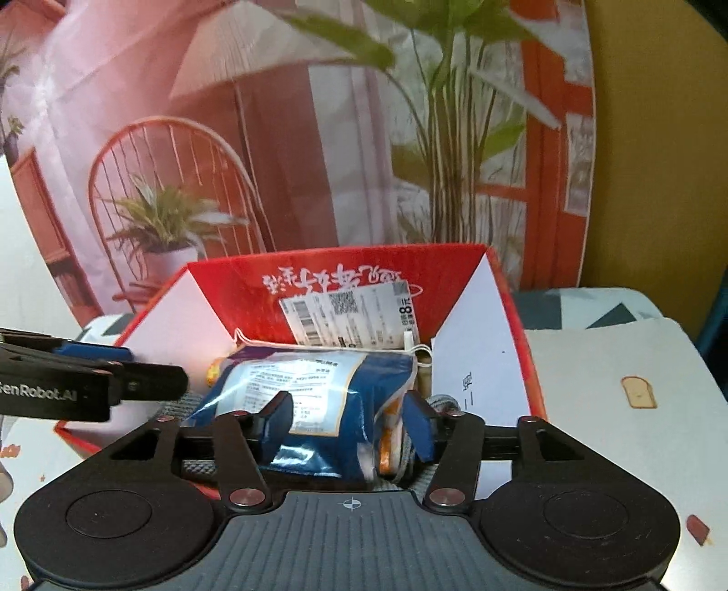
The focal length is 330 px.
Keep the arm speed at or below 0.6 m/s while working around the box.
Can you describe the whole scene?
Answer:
An open red and white box stands on a pale patterned surface, with a blue plastic package and some other items packed inside it. A black gripper with two fingers reaches in from the bottom of the view, and another black device pokes in from the left. Behind the box hangs a backdrop printed with plants, a chair and a lamp, next to a plain yellow-brown area.
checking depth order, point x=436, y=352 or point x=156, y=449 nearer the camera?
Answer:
point x=156, y=449
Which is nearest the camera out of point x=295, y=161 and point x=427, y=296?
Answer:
point x=427, y=296
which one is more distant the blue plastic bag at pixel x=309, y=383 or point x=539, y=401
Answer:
blue plastic bag at pixel x=309, y=383
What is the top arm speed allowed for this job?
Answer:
0.6 m/s
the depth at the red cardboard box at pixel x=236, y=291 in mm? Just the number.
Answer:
330
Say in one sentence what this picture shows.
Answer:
A black two-fingered gripper is in front of an open red and white box with a shiny blue package and other items inside.
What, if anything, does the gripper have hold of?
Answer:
Nothing clearly; its jaws are open
